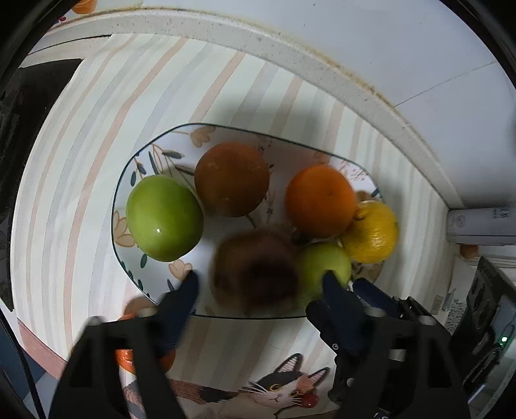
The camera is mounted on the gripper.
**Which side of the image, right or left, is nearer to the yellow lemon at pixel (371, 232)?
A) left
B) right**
B) right

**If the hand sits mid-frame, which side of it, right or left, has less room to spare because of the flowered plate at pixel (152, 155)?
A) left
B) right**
A) left

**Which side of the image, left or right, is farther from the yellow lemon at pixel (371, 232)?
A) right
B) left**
B) left

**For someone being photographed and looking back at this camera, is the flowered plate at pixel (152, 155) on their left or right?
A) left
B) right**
B) right

